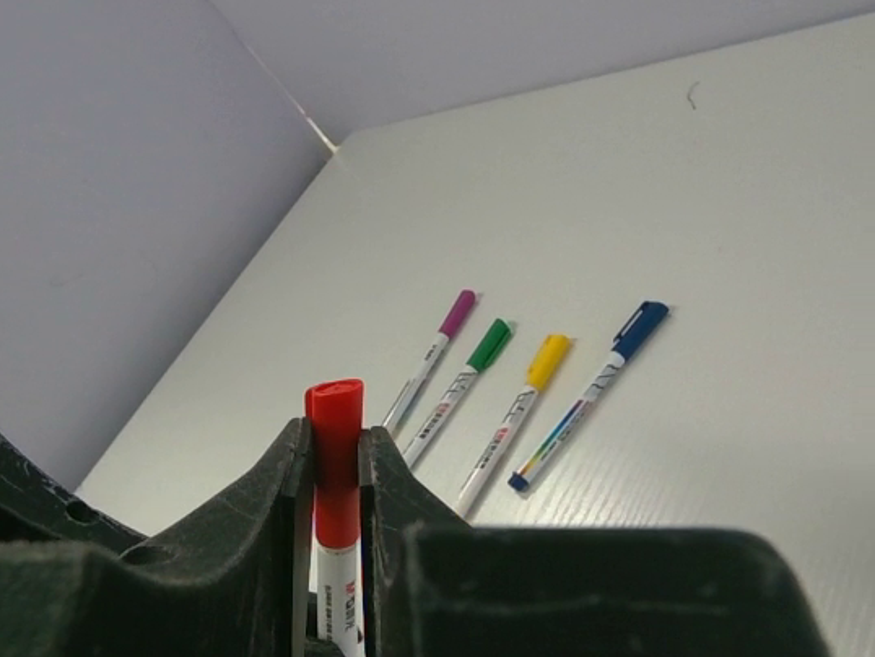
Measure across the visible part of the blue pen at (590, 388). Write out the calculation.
Real size ≈ 13.9 cm
Edge pixels: (512, 487), (659, 303)
Size in pixels = √((659 − 512)² + (487 − 303)²) = 236 px
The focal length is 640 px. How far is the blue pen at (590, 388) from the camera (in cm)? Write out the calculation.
Depth = focal length × real size ÷ size in pixels = 640 × 13.9 ÷ 236 = 37.7 cm
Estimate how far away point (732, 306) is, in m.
0.354
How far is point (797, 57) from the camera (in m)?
0.443
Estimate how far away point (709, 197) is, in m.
0.413
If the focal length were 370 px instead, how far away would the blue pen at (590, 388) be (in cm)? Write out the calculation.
Depth = focal length × real size ÷ size in pixels = 370 × 13.9 ÷ 236 = 21.8 cm
